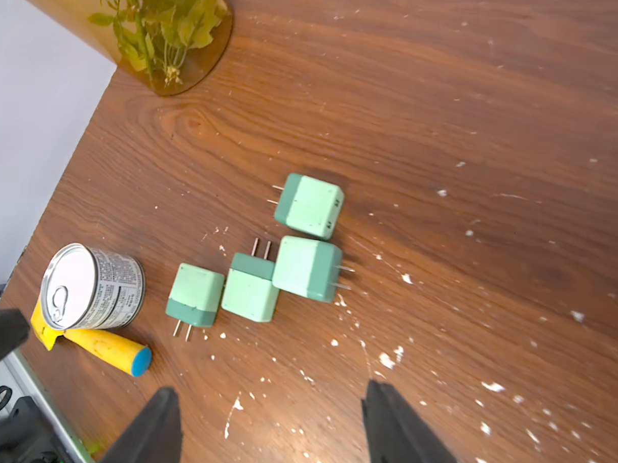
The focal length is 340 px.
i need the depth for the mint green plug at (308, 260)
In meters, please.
0.272 meters
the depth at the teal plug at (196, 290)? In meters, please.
0.312 meters
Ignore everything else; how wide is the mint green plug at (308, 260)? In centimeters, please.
5.1 centimeters
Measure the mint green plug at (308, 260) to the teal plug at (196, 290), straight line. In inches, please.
4.3 inches
